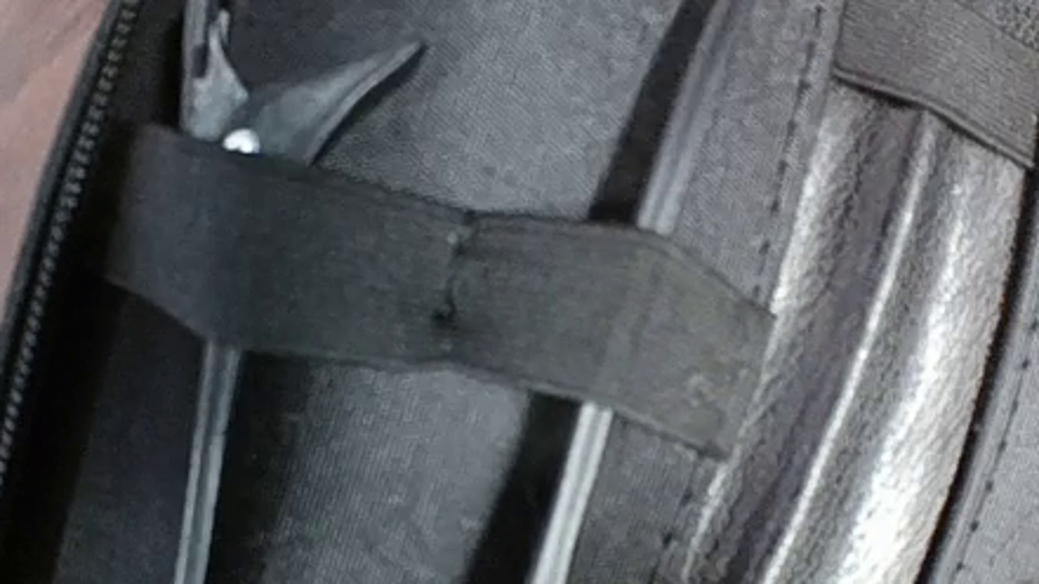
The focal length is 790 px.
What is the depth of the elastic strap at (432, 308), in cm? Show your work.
Real size ≈ 1.8 cm
Edge pixels: (419, 368), (454, 207)
Size in the image = √((454 - 419)² + (368 - 207)²) = 165 px
Depth = focal length × real size / size in the image = 790 × 1.8 / 165 = 8.6 cm
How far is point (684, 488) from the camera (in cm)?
9.0
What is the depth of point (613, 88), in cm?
9.1
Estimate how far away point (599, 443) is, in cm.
8.6
